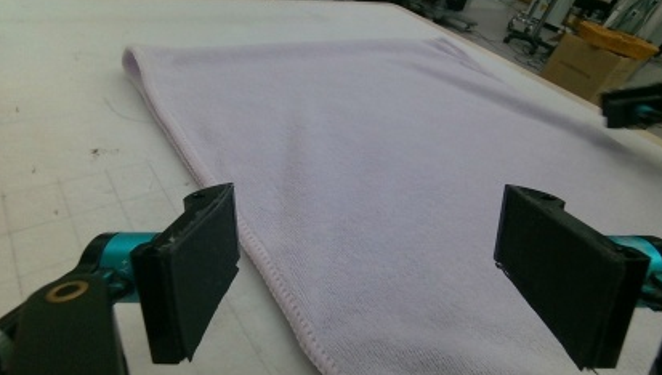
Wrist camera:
Along the camera's viewing axis, the towel seen at column 411, row 180 is 0.225 metres out.
Along the camera's viewing axis, the surface at column 289, row 124 is 0.243 metres out.
The surface at column 228, row 266 appears at a camera distance of 0.091 metres.
Measured in 3D, the distance from the towel seen at column 411, row 180 to the surface at column 13, row 98 is 0.240 metres.
